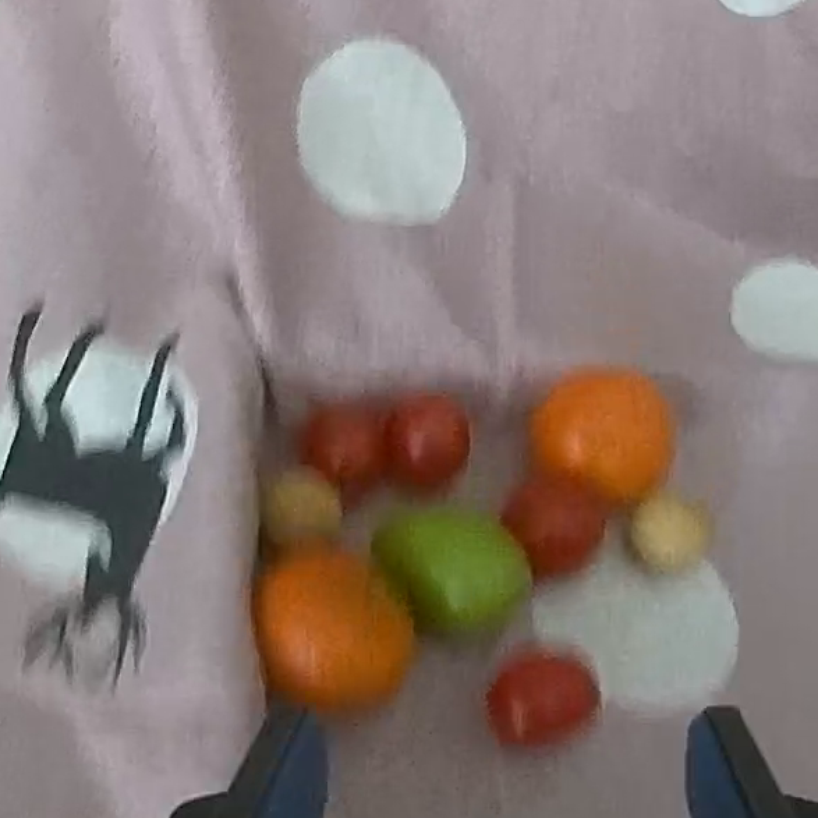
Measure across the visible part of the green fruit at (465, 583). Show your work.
Actual span ≈ 4.0 cm
Endpoints: (413, 506), (497, 631)
Span in pixels = √((497 - 413)² + (631 - 506)²) = 151 px
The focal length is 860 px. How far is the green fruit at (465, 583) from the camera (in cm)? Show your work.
Depth = focal length · actual span / span in pixels = 860 · 4.0 / 151 = 22.8 cm
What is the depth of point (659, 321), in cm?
31.1
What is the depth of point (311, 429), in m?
0.245
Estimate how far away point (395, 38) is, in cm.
26.4
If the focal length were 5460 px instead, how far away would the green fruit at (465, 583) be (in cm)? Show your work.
Depth = focal length · actual span / span in pixels = 5460 · 4.0 / 151 = 144.6 cm
